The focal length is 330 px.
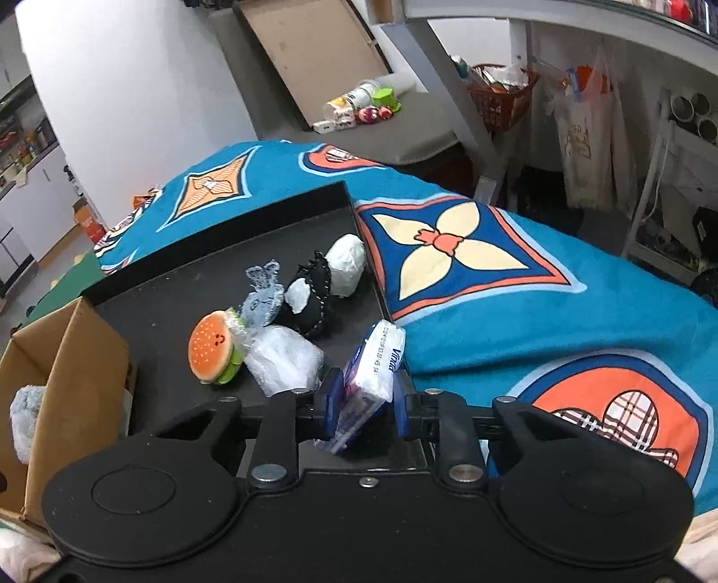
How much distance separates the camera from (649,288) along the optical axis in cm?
22.3

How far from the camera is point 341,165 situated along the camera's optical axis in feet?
1.47

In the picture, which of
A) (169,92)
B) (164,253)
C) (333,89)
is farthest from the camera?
(169,92)

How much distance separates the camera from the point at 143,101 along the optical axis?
3.544 feet

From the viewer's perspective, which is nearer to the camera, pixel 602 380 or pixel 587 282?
pixel 602 380

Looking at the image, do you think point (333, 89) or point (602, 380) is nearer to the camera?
point (602, 380)

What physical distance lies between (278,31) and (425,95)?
428 millimetres

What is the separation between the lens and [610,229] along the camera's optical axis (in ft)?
1.86

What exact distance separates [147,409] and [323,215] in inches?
10.94

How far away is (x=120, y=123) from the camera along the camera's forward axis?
104.8 cm

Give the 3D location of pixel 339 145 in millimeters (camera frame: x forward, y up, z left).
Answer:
(605, 292, 56)

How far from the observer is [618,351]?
0.652ft

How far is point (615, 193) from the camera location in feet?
1.56

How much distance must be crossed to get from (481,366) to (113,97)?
5.589 feet

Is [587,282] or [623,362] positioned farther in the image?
[587,282]

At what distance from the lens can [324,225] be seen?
0.36m

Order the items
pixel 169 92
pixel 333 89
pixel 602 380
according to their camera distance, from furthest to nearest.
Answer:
pixel 169 92, pixel 333 89, pixel 602 380

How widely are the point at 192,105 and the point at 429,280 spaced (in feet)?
5.35

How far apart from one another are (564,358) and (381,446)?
14.5 cm

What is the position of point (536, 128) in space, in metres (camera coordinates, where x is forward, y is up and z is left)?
(0.655, 0.398, -0.399)

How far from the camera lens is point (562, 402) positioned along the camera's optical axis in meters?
0.19

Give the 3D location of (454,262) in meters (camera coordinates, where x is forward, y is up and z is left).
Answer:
(0.292, 0.030, -0.076)

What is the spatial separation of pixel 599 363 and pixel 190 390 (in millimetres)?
332
